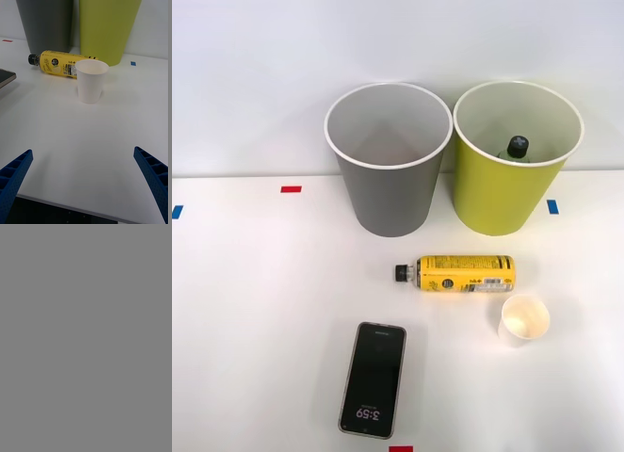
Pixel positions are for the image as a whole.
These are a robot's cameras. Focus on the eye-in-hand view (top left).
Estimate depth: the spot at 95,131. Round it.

~26 centimetres

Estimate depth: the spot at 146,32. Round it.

~54 centimetres

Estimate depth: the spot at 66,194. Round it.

~18 centimetres

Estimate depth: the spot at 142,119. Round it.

~30 centimetres

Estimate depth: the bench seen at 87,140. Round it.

~25 centimetres

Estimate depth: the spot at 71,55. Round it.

~38 centimetres

